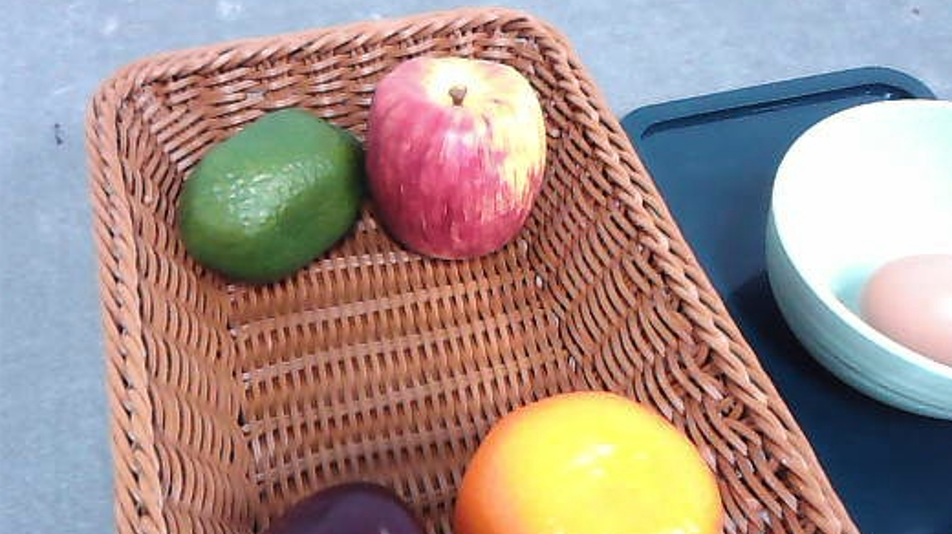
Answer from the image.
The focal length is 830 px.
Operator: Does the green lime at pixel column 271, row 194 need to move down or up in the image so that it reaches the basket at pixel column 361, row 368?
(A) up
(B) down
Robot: B
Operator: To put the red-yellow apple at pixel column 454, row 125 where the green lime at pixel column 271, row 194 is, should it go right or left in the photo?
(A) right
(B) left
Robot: B
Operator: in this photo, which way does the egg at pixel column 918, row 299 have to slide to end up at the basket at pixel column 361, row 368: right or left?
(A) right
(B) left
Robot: B
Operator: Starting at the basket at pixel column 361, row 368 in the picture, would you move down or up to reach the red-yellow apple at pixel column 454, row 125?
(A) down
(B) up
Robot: B
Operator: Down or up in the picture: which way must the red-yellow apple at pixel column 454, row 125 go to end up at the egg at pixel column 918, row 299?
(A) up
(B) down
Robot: B
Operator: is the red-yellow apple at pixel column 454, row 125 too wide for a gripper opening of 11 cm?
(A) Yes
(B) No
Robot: B
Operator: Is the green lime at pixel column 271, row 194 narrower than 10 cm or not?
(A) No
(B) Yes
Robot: B
